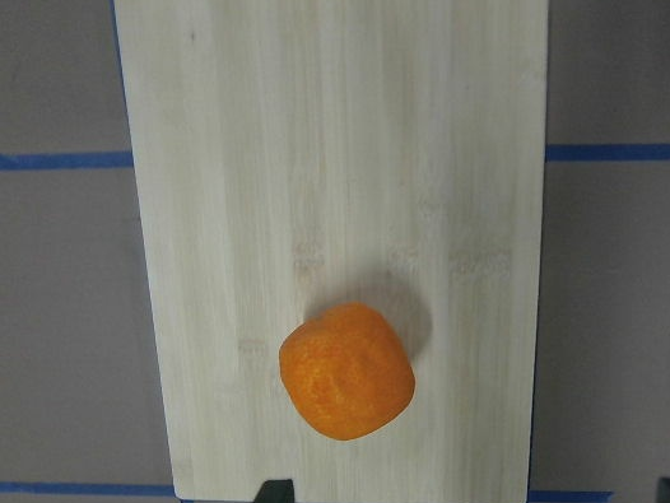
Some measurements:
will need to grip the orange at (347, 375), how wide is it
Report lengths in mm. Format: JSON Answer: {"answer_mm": 62}
